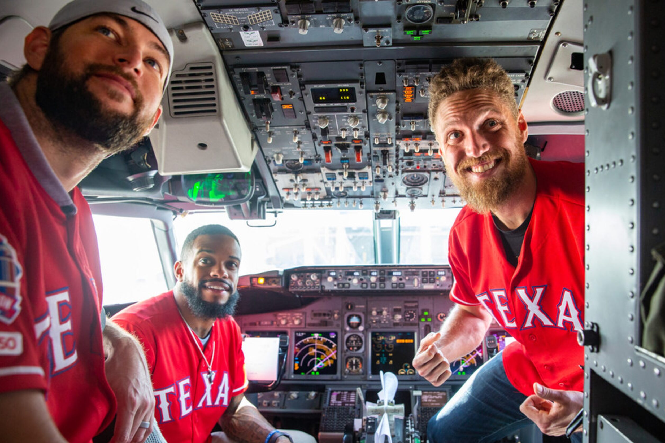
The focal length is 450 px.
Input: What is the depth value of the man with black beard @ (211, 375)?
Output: approx. 1.18 metres
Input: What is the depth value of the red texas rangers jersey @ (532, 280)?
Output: approx. 0.88 metres
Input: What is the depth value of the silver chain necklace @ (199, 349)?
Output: approx. 1.16 metres
